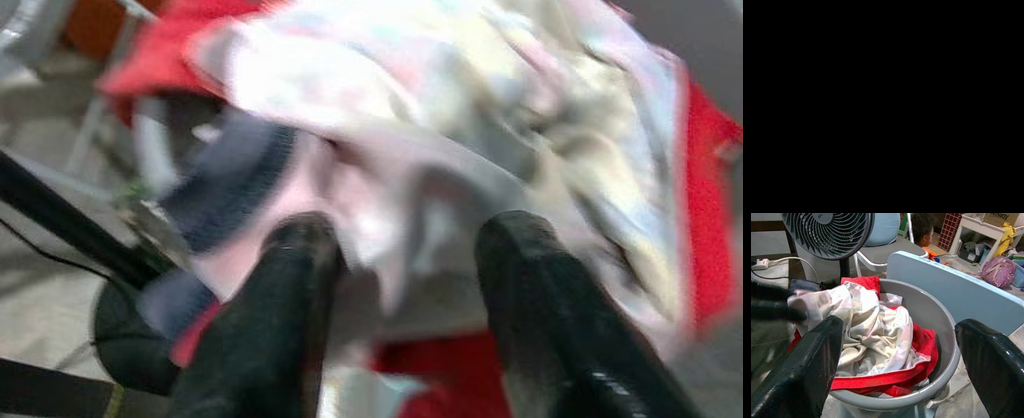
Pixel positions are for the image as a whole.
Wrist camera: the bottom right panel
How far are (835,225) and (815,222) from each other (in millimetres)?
62

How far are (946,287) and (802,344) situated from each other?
427 mm

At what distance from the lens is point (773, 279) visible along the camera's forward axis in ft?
2.42

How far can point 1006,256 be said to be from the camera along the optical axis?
1.50m

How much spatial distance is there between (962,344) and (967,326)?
0.043 ft

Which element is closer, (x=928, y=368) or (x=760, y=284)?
(x=760, y=284)

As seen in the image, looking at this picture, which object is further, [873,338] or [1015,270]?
[1015,270]

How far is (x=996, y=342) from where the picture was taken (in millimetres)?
69

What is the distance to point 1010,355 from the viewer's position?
63 millimetres

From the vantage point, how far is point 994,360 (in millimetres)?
69

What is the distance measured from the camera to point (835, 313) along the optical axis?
0.950 feet

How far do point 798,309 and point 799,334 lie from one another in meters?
0.05

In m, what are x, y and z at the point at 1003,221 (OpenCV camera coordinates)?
(0.946, -0.751, 1.403)

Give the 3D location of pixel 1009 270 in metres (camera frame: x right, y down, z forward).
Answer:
(0.937, -0.338, 1.318)

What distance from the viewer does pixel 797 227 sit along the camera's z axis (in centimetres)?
51.1

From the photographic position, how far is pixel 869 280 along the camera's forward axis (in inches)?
17.71

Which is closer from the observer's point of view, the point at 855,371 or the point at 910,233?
the point at 855,371
